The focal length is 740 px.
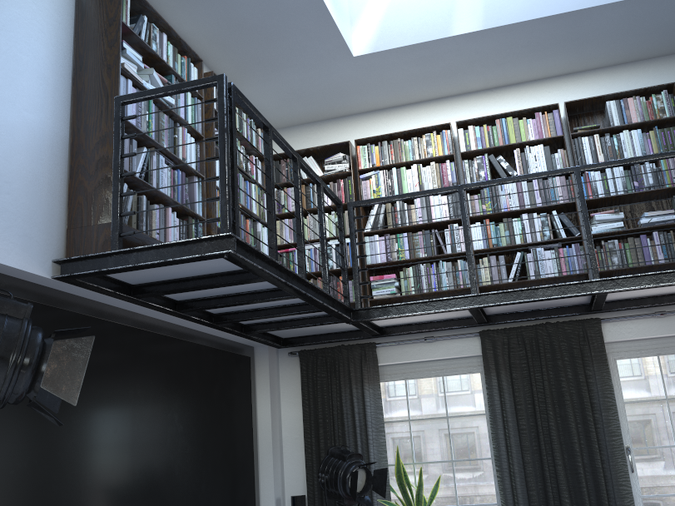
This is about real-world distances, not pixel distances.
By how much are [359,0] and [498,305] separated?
2710mm

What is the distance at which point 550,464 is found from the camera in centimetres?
567

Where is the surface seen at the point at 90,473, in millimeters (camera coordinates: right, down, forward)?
(-1286, 1147, 3898)

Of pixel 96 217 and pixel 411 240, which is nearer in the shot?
pixel 96 217

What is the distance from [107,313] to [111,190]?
850 mm

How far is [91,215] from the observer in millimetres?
3712

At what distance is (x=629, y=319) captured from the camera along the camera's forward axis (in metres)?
5.82

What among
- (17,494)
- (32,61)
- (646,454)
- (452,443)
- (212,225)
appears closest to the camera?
(17,494)

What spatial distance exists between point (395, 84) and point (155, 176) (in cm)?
285

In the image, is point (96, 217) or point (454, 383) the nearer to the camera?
point (96, 217)

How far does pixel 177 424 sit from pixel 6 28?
104 inches

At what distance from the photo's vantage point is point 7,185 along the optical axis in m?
3.36

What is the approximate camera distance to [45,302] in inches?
146

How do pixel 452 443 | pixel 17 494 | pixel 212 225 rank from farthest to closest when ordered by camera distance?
pixel 452 443, pixel 212 225, pixel 17 494

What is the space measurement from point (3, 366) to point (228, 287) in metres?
2.31

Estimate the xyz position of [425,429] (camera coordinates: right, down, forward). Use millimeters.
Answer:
(729, 1459, 6195)

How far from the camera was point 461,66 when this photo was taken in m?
6.11

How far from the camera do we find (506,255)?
6.18m

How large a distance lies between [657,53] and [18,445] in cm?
559

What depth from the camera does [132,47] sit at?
423 cm

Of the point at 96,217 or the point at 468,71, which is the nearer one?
the point at 96,217

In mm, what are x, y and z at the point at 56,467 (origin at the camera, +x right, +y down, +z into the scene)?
(-1367, 1039, 3638)

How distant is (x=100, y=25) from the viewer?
399cm
